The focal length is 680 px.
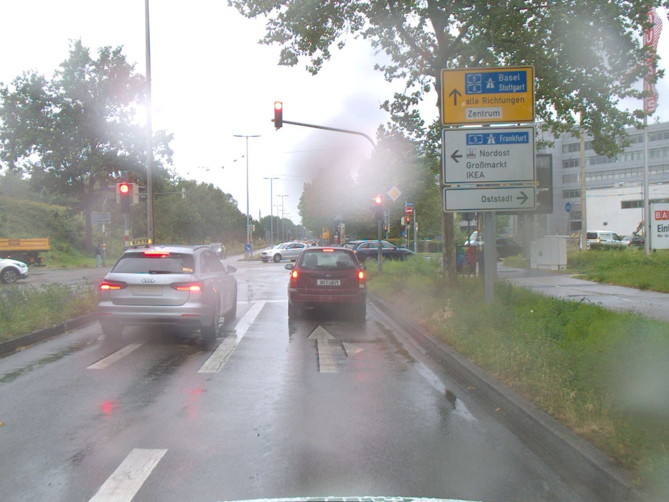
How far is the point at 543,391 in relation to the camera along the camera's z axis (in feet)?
20.8

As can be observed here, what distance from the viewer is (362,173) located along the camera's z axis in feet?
47.8

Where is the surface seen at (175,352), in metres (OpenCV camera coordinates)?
(-2.35, 1.43, 9.94)

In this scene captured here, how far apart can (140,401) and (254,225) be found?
51475mm

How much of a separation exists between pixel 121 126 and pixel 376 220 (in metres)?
60.6

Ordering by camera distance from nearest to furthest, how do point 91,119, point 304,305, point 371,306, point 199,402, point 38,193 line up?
point 199,402
point 304,305
point 371,306
point 91,119
point 38,193

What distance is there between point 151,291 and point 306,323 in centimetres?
363

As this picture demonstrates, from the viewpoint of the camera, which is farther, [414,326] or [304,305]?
[304,305]

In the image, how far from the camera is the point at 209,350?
10291 mm

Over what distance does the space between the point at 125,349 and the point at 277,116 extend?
13.8m

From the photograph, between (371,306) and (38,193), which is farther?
(38,193)

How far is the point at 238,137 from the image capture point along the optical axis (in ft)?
191

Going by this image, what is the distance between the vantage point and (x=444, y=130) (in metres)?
14.5

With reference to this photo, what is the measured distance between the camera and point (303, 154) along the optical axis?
14.2 metres

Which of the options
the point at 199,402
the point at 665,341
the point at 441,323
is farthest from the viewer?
the point at 441,323

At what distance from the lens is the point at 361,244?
48.7 ft

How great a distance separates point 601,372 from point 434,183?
30.3ft

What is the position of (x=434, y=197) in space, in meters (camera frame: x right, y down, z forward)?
(2.17, -1.11, 14.66)

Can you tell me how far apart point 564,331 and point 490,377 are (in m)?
1.01

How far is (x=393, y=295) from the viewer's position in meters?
17.8

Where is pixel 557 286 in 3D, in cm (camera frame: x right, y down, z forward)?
(467, 71, 1418)

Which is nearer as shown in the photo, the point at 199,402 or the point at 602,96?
the point at 199,402

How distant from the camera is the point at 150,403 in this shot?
10153 mm
